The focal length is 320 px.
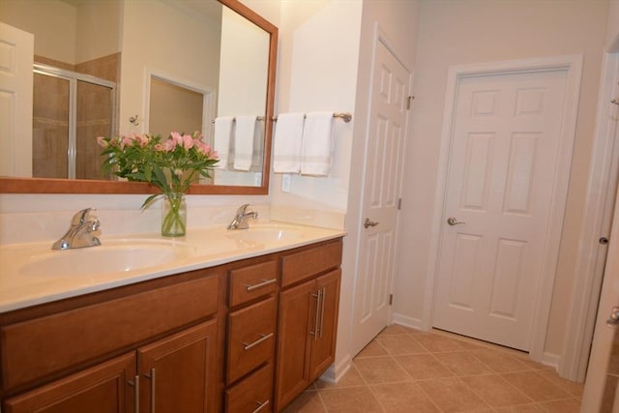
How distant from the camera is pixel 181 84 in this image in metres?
1.57

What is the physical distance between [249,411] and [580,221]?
7.58 ft

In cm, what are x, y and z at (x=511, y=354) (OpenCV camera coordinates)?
(149, 109, 237)

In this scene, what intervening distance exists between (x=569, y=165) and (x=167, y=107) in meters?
2.50

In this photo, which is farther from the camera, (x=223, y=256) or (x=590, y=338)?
(x=590, y=338)

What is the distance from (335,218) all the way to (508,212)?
4.75ft

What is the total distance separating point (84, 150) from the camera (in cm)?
120

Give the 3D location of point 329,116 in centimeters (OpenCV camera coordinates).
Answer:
(11, -49, 175)

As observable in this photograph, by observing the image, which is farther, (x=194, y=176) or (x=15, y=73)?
(x=194, y=176)

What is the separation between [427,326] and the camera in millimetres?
2662

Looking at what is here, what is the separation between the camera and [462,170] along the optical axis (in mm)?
2535

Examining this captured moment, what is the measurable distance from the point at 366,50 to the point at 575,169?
1619 millimetres

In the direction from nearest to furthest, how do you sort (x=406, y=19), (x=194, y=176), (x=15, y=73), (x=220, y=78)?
1. (x=15, y=73)
2. (x=194, y=176)
3. (x=220, y=78)
4. (x=406, y=19)

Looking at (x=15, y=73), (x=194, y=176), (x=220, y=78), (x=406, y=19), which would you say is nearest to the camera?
(x=15, y=73)

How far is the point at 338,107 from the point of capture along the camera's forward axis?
71.2 inches

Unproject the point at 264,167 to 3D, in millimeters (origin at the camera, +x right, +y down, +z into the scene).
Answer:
(-286, -246, 2043)

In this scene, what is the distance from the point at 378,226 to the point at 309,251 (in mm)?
880

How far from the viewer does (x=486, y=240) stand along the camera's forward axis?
97.4 inches

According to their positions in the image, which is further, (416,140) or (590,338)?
(416,140)

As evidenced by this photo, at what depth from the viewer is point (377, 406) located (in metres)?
1.72

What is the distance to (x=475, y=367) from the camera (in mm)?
2174

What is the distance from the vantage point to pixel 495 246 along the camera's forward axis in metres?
2.45

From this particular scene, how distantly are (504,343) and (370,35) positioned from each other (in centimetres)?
240
